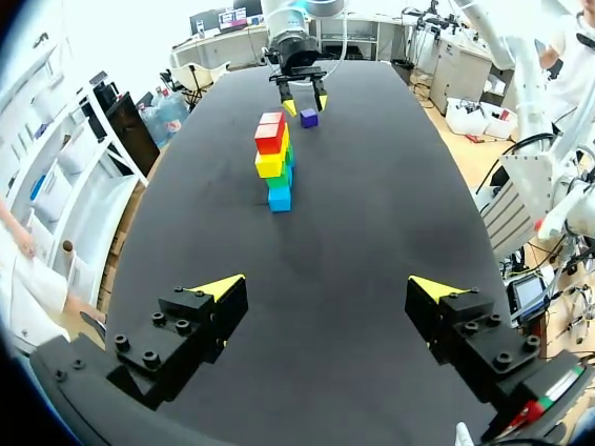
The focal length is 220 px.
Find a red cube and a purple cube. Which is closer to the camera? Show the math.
Red cube: pixel (269, 133), depth ≈ 28.1 cm
Purple cube: pixel (309, 115), depth ≈ 45.7 cm
Comparison: 28.1 < 45.7
Answer: red cube
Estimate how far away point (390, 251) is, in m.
0.305
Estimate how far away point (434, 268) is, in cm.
28.4
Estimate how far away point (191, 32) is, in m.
2.045
